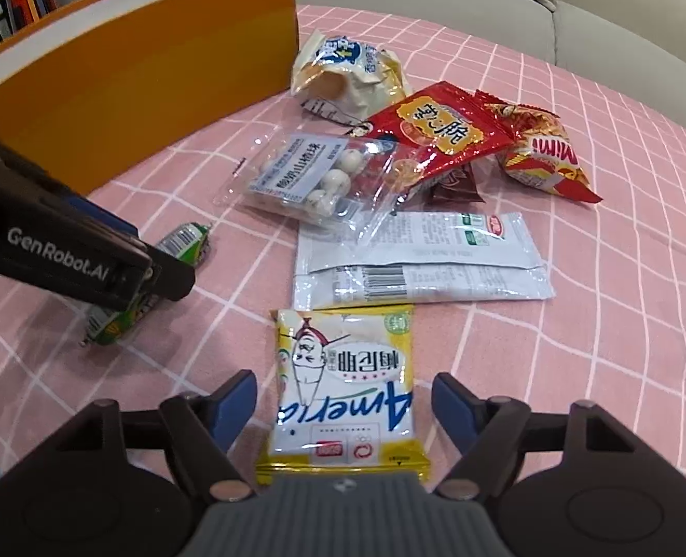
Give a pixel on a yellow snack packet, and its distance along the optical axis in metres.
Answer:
(346, 384), 0.156 metres

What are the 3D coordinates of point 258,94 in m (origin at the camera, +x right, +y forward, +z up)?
(-0.071, 0.293, 0.153)

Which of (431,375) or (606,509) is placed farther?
(431,375)

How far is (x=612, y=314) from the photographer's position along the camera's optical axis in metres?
0.189

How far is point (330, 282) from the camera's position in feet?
0.616

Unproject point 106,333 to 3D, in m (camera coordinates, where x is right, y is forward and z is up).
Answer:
(-0.112, 0.158, -0.025)

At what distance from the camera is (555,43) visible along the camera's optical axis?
486 mm

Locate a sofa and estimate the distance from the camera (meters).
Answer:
[611,15], 0.663 meters

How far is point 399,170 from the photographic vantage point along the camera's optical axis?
20.9 centimetres

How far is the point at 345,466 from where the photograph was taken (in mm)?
128

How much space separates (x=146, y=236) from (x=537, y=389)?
0.232 meters

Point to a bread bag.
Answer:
(346, 72)

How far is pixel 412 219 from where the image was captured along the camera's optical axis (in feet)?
0.662

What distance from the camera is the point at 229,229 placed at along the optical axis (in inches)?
8.60

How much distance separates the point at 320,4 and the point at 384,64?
35.2cm

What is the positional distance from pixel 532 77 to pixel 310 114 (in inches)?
10.67

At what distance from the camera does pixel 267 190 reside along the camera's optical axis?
8.18 inches

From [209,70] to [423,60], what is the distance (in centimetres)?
21.6

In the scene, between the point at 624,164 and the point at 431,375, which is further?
the point at 624,164
